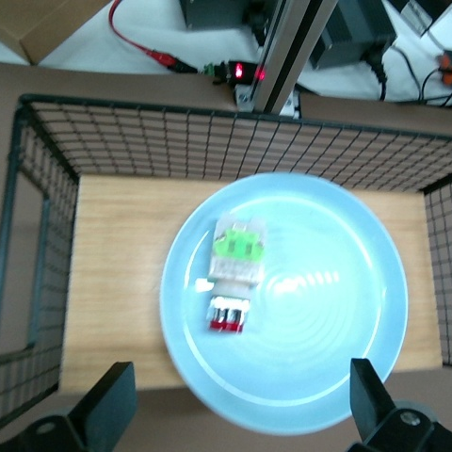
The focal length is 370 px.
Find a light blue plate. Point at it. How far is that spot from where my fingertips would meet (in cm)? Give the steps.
Where the fingertips would meet: pixel (244, 368), depth ≈ 16.4 cm
Light blue plate: pixel (328, 306), depth ≈ 28.5 cm
Ahead = object depth − fingertip depth = 28.5 − 16.4 = 12.1 cm
Right of the fingertips ≈ 5.8 cm
Down from the fingertips ≈ -0.3 cm
Total distance = √(ahead² + right² + down²) = √(12.1² + 5.8² + (-0.3)²) = 13.4 cm
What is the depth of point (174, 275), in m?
0.251
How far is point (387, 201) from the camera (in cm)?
32.2
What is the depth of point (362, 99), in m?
0.531
